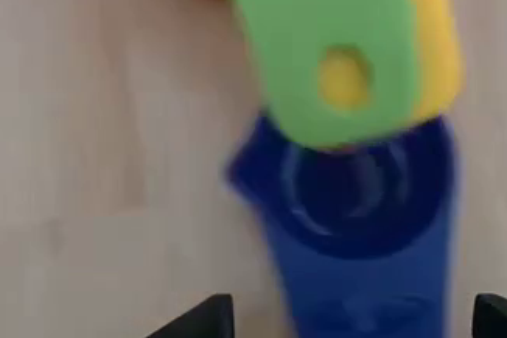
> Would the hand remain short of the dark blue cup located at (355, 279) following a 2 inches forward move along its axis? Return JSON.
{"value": false}
